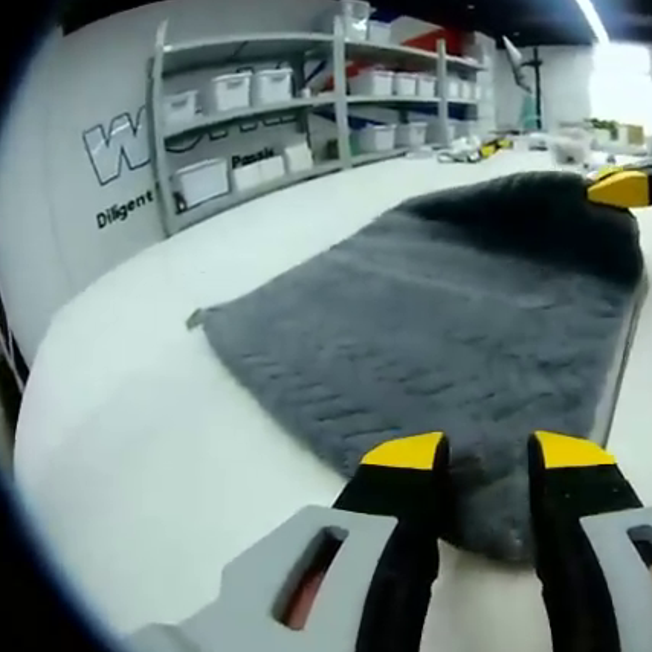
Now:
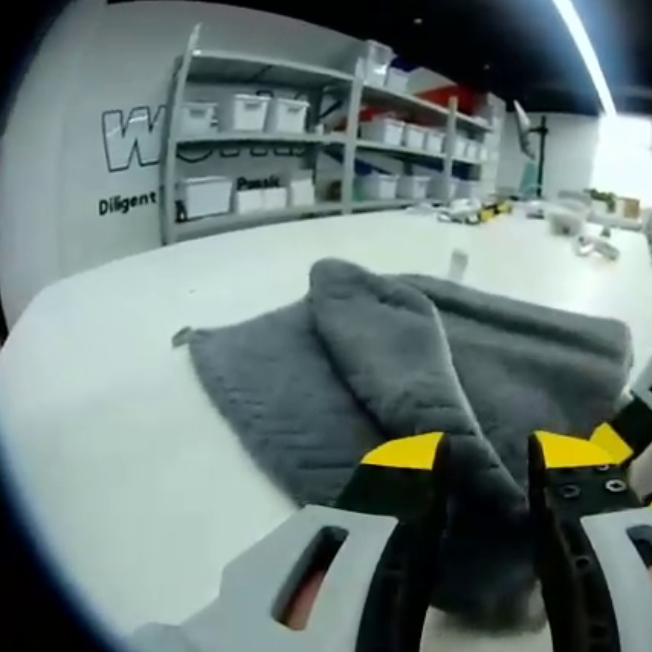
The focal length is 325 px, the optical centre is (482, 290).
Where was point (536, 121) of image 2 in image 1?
[528, 54]
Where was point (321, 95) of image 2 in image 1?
[303, 60]
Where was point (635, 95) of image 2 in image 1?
[628, 23]
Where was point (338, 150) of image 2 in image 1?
[329, 110]
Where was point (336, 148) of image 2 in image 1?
[327, 108]
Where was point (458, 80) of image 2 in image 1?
[443, 23]
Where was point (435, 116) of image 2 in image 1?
[425, 62]
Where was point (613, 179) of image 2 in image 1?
[613, 107]
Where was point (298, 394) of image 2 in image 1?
[311, 348]
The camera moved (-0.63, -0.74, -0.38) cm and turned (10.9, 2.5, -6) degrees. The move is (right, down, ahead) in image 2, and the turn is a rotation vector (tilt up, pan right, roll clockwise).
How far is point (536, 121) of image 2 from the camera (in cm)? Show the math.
In image 1: (528, 54)
Lens distortion: too large to triangulate
Estimated depth ≈ 567.9 cm
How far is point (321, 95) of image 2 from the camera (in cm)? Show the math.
In image 1: (303, 60)
Lens distortion: too large to triangulate
Estimated depth ≈ 250.5 cm
